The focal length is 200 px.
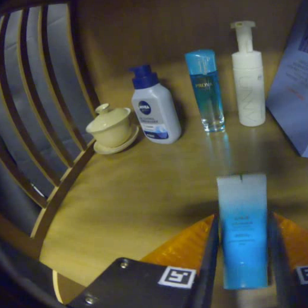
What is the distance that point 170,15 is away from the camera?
25.1 cm

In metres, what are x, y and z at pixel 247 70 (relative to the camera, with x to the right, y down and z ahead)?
(0.115, -0.131, 0.221)

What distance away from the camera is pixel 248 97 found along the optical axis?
24.7cm

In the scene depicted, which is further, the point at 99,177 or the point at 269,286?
the point at 99,177

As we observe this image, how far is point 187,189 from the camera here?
0.729ft

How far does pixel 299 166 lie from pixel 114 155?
0.945ft

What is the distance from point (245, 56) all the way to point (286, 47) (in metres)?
0.093

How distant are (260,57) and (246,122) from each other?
0.120 metres

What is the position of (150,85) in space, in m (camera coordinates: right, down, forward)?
(-0.011, -0.107, 0.264)

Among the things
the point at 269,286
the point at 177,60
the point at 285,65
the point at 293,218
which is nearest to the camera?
the point at 269,286

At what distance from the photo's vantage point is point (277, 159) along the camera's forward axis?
0.202 m

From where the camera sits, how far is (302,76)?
0.171 m

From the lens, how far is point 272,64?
0.814 ft

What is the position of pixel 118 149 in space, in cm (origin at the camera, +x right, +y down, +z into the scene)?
(-6.2, -0.7, 33.4)

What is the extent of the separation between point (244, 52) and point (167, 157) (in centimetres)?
20.0

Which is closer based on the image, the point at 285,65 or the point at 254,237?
the point at 254,237

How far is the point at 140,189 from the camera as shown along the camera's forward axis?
251 mm

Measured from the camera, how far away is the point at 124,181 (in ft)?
0.916

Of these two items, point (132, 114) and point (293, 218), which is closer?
point (293, 218)

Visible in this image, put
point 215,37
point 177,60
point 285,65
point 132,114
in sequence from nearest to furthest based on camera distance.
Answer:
point 285,65
point 215,37
point 177,60
point 132,114

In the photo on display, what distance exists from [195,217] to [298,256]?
128 mm

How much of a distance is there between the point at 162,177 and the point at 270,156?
0.143 meters

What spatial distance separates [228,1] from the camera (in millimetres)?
205
